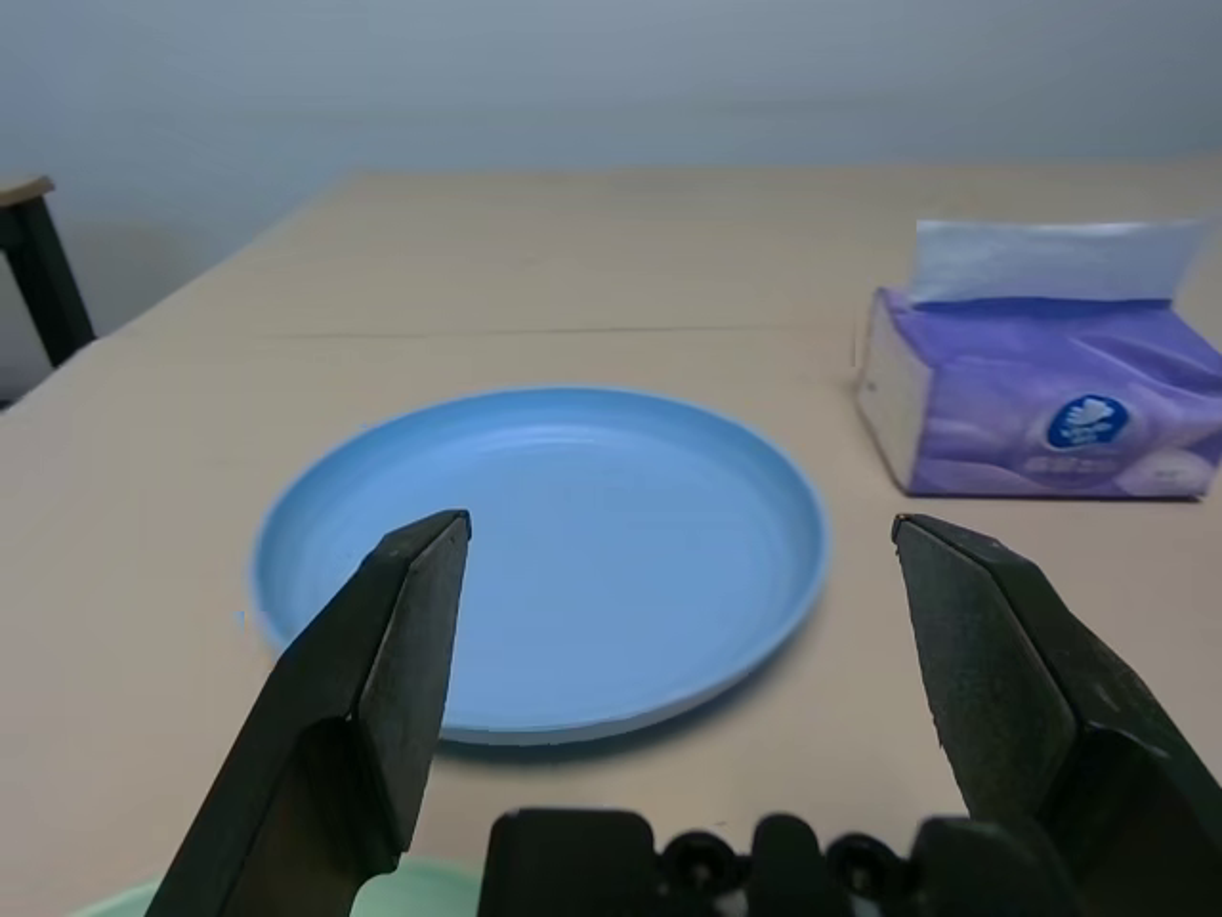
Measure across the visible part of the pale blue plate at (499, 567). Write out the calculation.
Physical span ≈ 17.6 cm
Endpoints: (252, 567), (827, 567)
Apparent span = 827 − 252 = 575 px
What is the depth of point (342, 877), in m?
0.077
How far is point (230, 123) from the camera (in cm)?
127.4
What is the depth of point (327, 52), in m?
1.207
